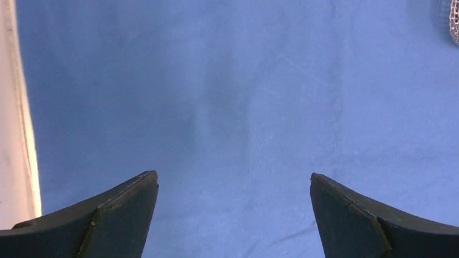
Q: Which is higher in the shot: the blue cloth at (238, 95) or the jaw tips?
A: the blue cloth at (238, 95)
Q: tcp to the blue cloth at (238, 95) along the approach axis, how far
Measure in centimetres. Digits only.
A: 10.8
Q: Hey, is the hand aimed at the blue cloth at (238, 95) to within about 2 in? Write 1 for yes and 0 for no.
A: 1
